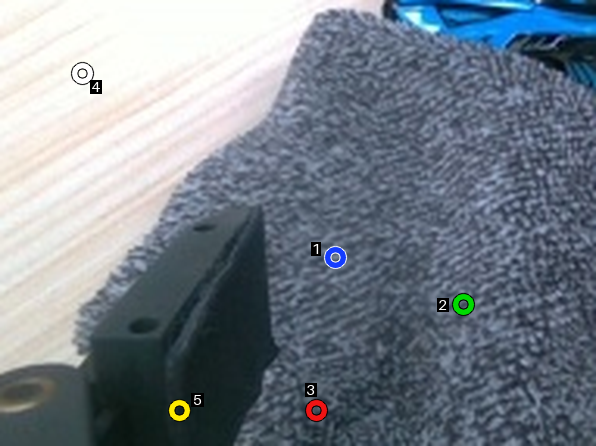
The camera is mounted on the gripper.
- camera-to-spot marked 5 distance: 0.071 metres.
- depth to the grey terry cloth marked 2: 0.124 metres.
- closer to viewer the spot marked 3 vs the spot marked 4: The spot marked 3.
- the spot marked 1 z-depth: 0.140 metres.
